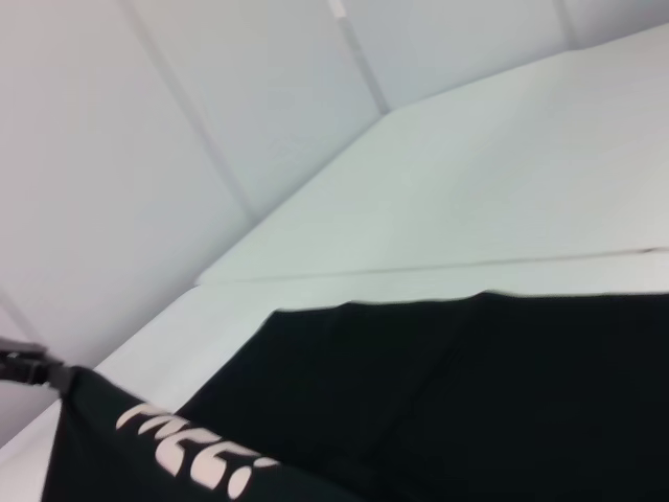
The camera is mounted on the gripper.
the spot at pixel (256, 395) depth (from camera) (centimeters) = 59.3
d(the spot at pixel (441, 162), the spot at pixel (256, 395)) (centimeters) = 45.9
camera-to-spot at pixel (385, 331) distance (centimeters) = 57.9
